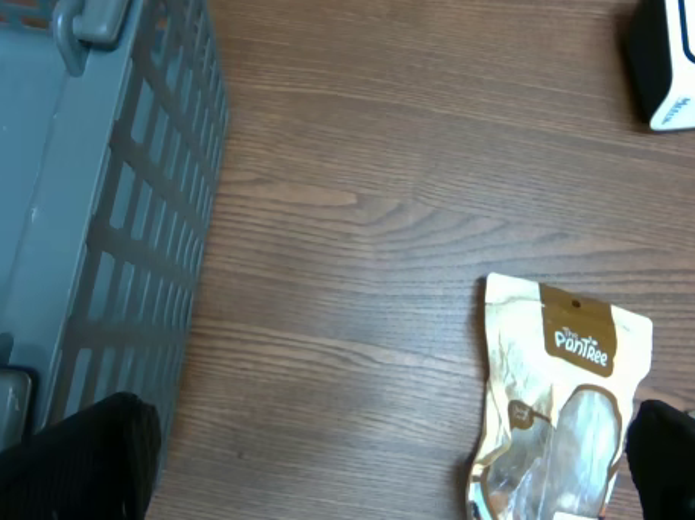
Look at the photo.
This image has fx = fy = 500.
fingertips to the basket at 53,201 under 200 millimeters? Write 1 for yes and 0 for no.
1

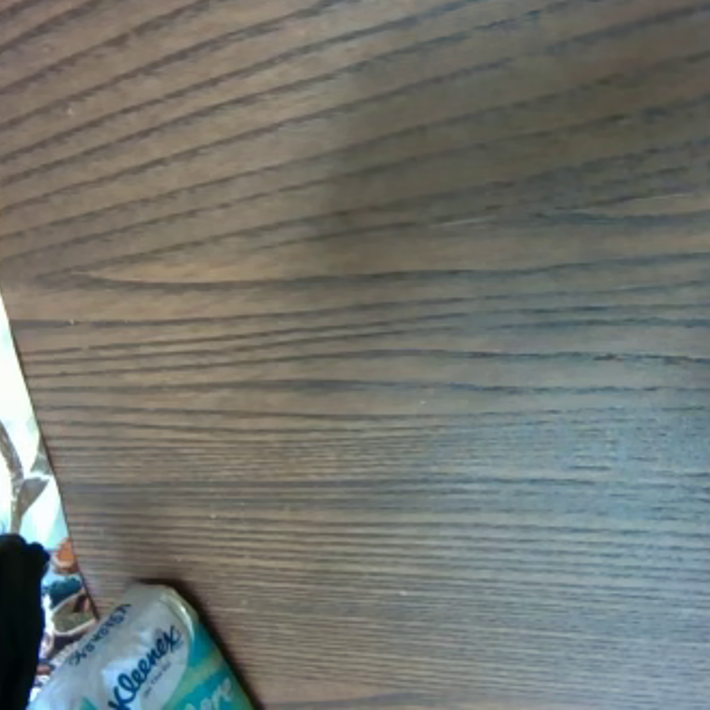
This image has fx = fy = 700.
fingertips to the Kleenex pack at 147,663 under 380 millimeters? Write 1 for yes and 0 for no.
1

